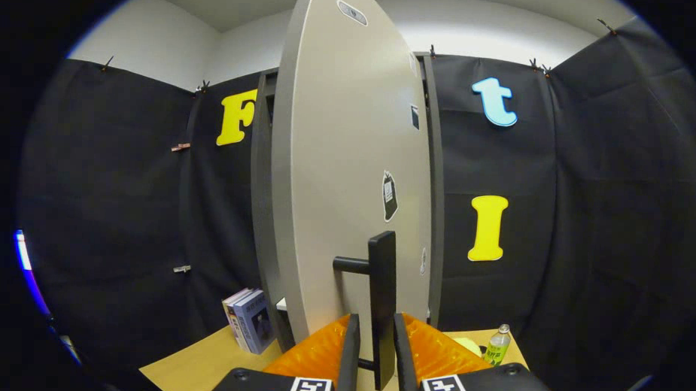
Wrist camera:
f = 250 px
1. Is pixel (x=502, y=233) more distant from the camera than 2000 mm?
No
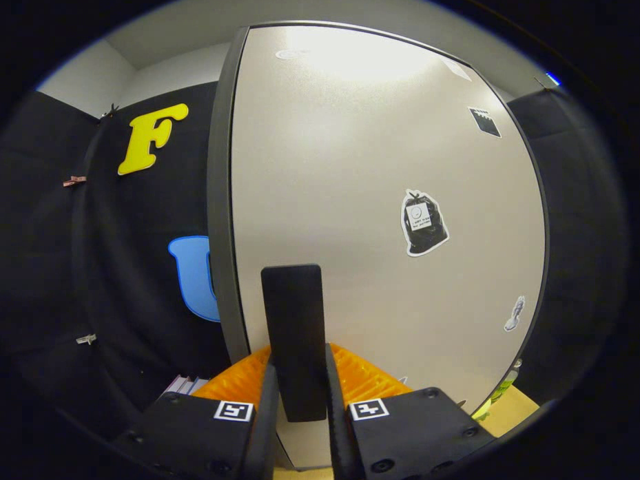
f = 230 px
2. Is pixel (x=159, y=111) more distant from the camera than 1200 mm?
No
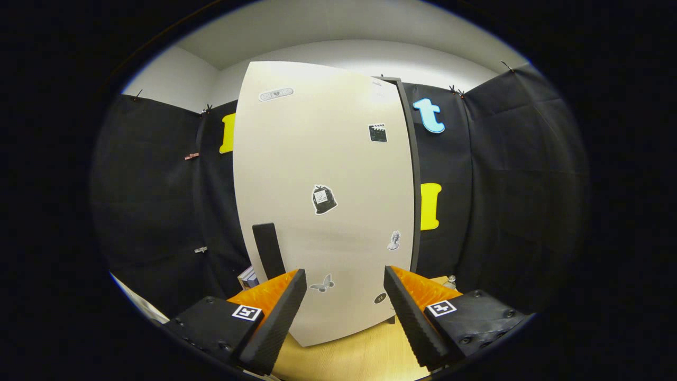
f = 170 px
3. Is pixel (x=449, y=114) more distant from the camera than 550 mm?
Yes
